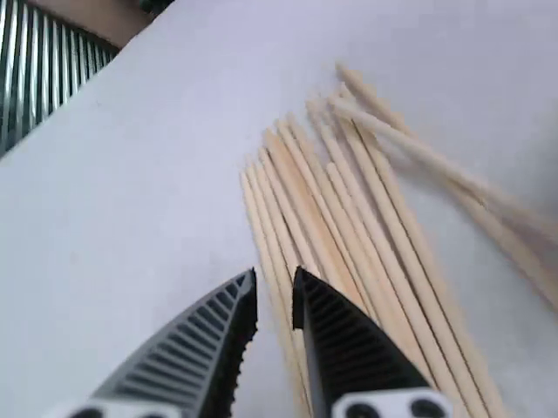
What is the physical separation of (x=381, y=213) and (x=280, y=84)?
0.098m

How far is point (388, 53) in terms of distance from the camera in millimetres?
195

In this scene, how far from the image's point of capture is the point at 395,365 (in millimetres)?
91

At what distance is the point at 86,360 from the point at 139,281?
0.188 feet

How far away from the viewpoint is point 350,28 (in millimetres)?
210

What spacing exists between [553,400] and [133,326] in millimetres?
201

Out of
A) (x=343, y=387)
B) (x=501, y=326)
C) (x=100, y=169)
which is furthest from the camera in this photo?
(x=100, y=169)

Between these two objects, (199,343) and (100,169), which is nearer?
(199,343)

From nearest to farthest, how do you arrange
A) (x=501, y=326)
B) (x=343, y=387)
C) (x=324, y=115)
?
(x=343, y=387) → (x=501, y=326) → (x=324, y=115)

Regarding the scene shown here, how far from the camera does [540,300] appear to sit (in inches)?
5.61

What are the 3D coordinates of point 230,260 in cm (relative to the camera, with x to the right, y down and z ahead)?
(-2.2, 2.9, 20.8)

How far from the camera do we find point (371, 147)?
183mm

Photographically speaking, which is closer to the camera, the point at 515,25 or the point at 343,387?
the point at 343,387

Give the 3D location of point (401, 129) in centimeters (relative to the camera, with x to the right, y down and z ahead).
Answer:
(5.9, -3.5, 18.1)

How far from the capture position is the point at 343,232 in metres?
0.177

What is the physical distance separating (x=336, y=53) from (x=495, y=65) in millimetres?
76

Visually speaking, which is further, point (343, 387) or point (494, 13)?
point (494, 13)

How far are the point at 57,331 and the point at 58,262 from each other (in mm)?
48

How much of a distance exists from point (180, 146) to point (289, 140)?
82 millimetres

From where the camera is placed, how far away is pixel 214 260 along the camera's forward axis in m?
0.212

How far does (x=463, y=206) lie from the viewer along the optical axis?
0.531ft

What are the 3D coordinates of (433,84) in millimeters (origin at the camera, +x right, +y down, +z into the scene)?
(73, -55, 180)

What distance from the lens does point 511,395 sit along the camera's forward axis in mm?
139
